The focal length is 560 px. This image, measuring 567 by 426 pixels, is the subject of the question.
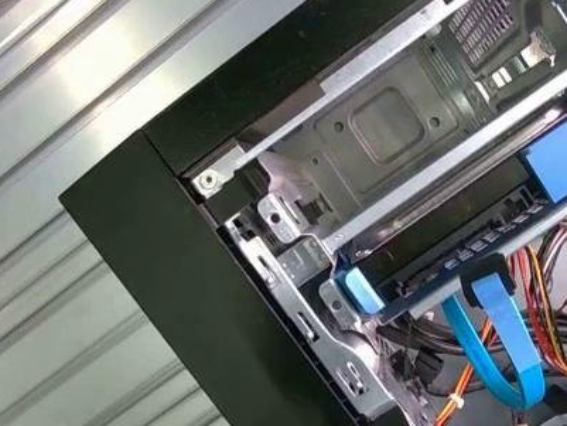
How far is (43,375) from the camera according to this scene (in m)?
0.391

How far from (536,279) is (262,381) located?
6.46 inches

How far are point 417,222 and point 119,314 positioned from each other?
25.3 centimetres

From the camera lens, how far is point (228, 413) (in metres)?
0.187

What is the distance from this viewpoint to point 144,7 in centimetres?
36.5

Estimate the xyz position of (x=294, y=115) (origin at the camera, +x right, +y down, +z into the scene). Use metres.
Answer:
(0.004, -0.031, 0.181)

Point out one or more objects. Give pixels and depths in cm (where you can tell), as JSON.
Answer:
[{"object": "flat blue cable", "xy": [513, 333]}, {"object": "disk", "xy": [456, 255], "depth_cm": 19.3}]

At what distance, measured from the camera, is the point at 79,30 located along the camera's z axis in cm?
37.2

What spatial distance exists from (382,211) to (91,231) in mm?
97

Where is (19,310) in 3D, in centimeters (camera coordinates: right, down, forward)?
(-17.7, 6.7, 39.1)

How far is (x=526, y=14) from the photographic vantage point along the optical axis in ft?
0.706

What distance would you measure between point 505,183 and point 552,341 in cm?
13.1

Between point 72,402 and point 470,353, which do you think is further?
point 72,402

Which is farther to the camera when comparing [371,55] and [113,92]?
[113,92]

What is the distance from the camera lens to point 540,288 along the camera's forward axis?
270 mm

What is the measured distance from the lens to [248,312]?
0.601 ft

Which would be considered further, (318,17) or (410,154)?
(410,154)

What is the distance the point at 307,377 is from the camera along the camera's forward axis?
0.182 m
